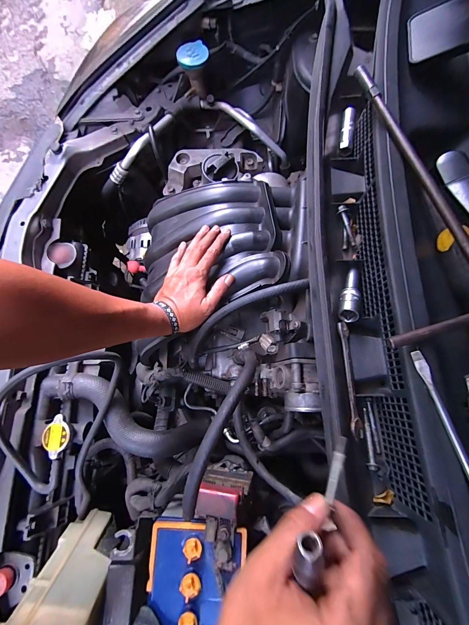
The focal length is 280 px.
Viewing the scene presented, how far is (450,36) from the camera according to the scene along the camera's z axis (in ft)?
1.034

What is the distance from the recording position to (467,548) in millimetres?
199

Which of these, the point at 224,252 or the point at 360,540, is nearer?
the point at 360,540

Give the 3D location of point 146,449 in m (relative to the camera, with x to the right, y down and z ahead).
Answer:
(-0.146, 0.228, 0.464)

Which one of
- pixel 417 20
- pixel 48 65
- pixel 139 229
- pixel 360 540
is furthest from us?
pixel 48 65

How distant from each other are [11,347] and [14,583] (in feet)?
1.450

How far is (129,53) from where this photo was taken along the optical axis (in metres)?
0.538

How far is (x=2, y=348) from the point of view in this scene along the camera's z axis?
0.212m

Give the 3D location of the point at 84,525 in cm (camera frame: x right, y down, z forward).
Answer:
(-24.8, 35.1, 46.0)

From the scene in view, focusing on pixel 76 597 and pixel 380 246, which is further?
pixel 76 597

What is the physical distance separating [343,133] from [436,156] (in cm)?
12.1

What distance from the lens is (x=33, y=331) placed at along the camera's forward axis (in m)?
0.225

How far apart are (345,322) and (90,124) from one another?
2.194 ft

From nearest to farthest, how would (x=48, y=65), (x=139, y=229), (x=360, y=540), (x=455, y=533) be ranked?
(x=360, y=540) < (x=455, y=533) < (x=139, y=229) < (x=48, y=65)

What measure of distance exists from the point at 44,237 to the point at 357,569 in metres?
0.645

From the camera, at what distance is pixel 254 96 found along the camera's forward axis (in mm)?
721

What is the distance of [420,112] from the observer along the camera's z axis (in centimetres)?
32.6

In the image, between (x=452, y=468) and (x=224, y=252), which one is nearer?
(x=452, y=468)

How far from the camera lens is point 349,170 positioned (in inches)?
14.46

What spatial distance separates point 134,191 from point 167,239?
299 millimetres

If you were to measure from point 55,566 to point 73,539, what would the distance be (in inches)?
1.69

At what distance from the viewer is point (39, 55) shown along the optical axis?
1.752m

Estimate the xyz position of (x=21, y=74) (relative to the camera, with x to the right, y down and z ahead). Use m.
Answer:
(-1.303, -1.454, 1.703)
